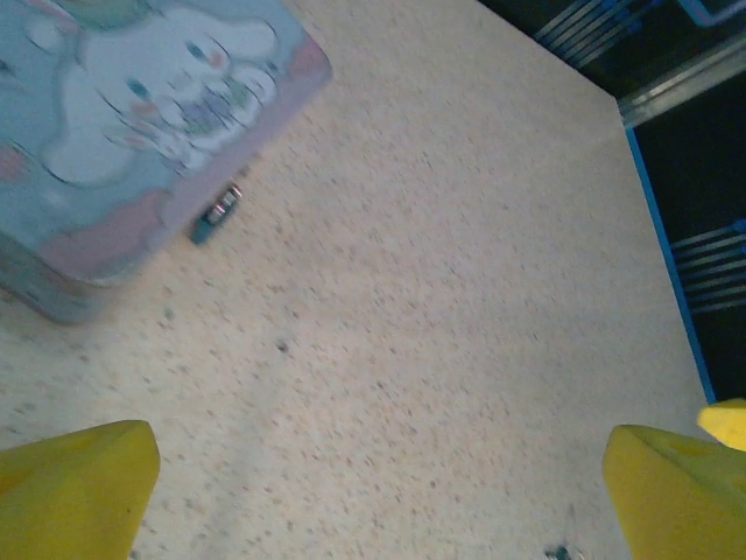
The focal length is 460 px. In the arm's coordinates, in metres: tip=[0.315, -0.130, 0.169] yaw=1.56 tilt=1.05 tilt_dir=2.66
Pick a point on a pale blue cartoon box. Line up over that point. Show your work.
Pale blue cartoon box: at (138, 104)
Where the gripper would land: (166, 460)
Gap right in the picture ≈ -0.054 m
Gap up in the picture ≈ 0.121 m
Picture right, in the arm's axes = (cos(yaw), sin(yaw)) = (cos(1.56), sin(1.56)) = (0.011, 1.000)
Picture up, in the arm's axes = (-sin(yaw), cos(yaw)) = (-1.000, 0.011)
Move = gap right · picture right + gap up · picture up = -0.054 · (0.011, 1.000) + 0.121 · (-1.000, 0.011) = (-0.122, -0.053) m
Target = tip + move = (0.315, -0.130) + (-0.122, -0.053) = (0.193, -0.183) m
Distance to move = √((-0.122)² + (-0.053)²) = 0.133 m
Lined up to begin with (within 0.02 m)? 0.133 ≥ 0.02, so no
